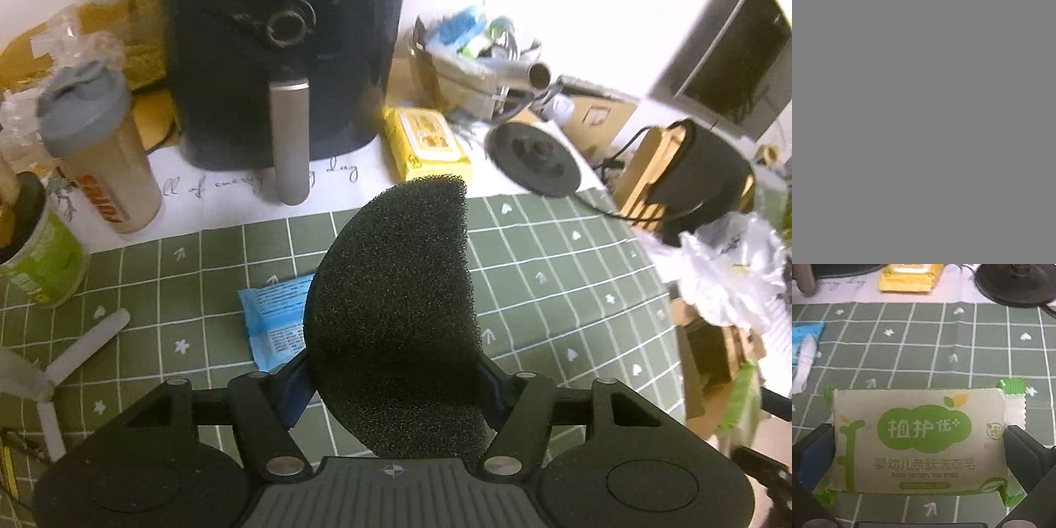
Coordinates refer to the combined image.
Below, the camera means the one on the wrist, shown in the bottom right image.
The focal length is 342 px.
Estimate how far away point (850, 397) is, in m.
0.144
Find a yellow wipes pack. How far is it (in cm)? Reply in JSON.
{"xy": [914, 268], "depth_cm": 54.2}
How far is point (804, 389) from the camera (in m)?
0.423
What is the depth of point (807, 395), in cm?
41.9
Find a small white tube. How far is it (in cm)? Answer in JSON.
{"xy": [803, 363], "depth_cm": 44.4}
